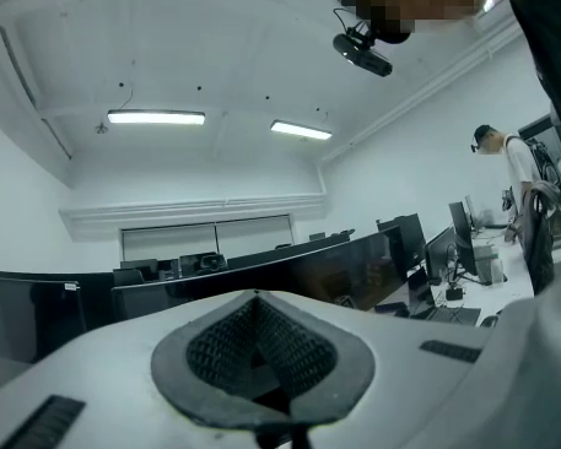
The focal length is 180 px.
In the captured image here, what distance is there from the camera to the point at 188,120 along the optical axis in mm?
1929

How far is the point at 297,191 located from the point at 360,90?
2.512 meters

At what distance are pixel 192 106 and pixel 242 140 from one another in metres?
1.315

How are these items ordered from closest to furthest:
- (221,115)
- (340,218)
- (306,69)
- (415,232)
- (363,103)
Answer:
(415,232)
(306,69)
(221,115)
(363,103)
(340,218)

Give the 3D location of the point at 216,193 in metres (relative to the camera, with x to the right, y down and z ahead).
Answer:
(-1.244, -0.602, 3.433)

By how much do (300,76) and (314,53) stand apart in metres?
0.433

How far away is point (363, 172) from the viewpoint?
3844 millimetres

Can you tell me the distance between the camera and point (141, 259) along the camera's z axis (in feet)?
9.885

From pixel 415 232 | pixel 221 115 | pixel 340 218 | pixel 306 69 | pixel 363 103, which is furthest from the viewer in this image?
pixel 340 218

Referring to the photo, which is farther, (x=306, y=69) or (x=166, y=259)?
(x=166, y=259)

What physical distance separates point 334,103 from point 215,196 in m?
2.953

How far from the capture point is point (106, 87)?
140.7 centimetres

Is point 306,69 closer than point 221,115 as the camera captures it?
Yes

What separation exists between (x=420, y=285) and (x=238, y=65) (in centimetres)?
291.1

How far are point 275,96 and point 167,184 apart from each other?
2505 mm

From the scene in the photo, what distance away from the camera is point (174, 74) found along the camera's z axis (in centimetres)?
170.3

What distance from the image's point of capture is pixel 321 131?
116.69 inches

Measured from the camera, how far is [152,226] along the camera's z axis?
124.06 inches

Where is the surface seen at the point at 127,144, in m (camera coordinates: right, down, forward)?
(-2.822, -1.437, 2.537)

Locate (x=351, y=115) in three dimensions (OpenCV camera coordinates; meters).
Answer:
(1.606, -2.313, 3.534)

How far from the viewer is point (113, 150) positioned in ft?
8.215

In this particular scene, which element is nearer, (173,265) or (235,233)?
(173,265)

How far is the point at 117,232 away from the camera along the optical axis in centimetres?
269.5
